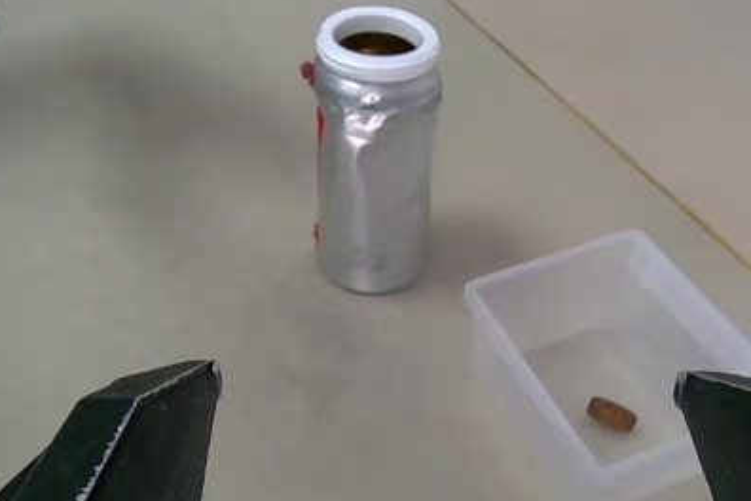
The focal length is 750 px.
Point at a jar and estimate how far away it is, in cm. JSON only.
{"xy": [374, 148], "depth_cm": 27.8}
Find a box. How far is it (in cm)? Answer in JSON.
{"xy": [552, 310], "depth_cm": 29.5}
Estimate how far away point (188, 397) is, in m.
0.091
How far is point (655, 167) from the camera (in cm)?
39.0
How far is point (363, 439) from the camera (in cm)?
26.6
